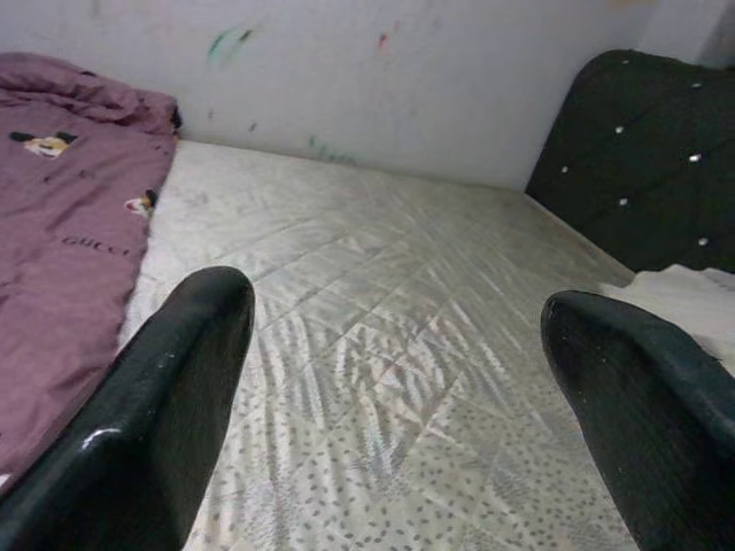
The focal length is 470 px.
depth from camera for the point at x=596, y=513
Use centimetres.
About 59.0 cm.

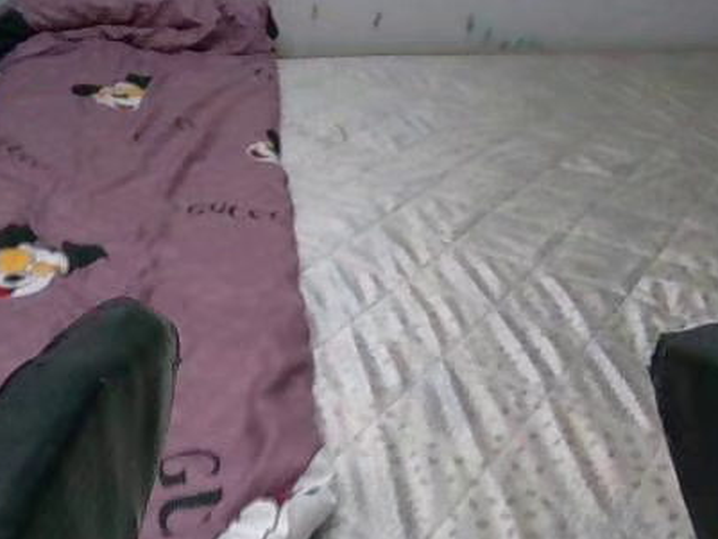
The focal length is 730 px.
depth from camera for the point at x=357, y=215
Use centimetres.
About 87.7 cm.

